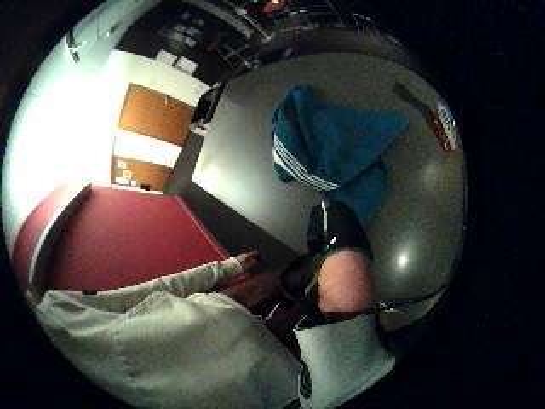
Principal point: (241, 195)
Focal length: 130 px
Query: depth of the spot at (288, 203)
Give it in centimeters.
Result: Roughly 33.3 centimeters.
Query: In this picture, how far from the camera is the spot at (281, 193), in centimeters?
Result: Estimated at 35.0 centimeters.
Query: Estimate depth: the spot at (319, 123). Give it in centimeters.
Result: That's 24.4 centimeters.
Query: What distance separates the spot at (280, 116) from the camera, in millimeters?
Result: The camera is 274 millimeters from the spot at (280, 116).
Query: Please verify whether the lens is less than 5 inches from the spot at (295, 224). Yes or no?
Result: no
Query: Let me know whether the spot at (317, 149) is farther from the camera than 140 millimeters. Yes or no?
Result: yes
